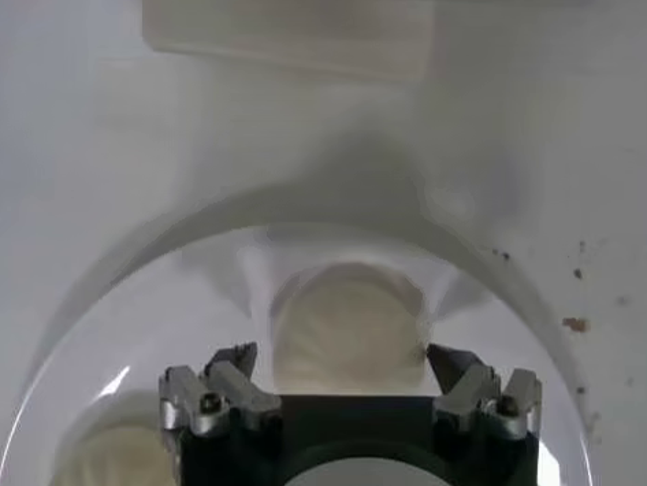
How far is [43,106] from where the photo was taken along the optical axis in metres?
0.254

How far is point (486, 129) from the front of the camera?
260 mm

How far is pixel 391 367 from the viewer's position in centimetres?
24.7

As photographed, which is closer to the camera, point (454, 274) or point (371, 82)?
point (454, 274)

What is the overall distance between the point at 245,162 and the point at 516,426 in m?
0.186

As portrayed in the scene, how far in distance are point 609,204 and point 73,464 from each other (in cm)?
31.9

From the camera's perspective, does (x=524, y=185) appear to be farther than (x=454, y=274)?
Yes

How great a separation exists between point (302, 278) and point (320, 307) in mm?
19

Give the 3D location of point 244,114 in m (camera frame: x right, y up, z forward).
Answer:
(-0.045, 0.072, 0.256)

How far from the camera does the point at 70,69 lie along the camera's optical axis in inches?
10.00

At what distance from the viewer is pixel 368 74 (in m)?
0.258

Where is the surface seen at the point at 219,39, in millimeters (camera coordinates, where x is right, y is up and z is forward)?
(-58, 114, 255)

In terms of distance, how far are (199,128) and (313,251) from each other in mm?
97

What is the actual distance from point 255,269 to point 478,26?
18.6 centimetres

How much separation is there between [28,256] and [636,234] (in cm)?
35.0

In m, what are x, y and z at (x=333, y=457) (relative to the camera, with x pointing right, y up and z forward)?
(0.003, -0.063, 0.131)

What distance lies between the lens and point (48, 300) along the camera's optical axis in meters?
0.255

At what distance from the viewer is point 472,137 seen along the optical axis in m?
0.260

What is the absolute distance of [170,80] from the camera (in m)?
0.255

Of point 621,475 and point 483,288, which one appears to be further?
point 621,475

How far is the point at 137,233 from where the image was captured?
0.256 metres
